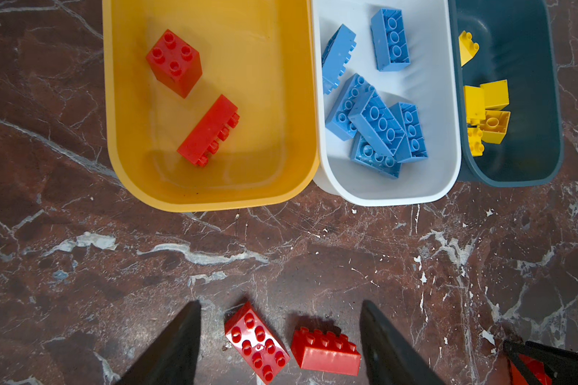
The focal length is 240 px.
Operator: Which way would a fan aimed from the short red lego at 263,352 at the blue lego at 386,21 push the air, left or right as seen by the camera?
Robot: right
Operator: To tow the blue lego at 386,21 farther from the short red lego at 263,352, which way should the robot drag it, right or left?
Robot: right
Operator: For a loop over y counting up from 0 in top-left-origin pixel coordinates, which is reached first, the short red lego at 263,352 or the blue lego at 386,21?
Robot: the blue lego
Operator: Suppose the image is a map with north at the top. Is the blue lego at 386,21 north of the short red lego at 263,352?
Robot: yes
